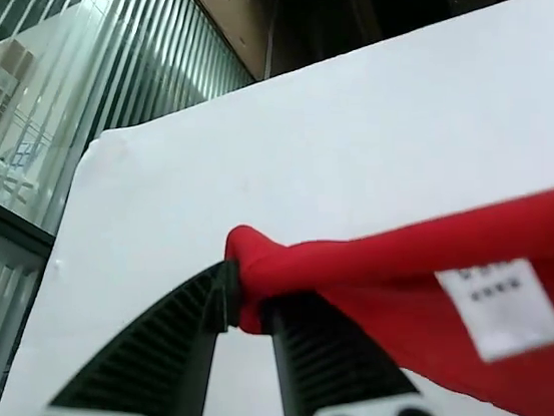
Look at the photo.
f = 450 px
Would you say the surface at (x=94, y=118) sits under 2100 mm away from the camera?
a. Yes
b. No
a

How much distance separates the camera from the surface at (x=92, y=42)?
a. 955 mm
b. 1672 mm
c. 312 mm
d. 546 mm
a

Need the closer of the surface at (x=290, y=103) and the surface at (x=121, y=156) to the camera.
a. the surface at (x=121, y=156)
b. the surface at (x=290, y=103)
b

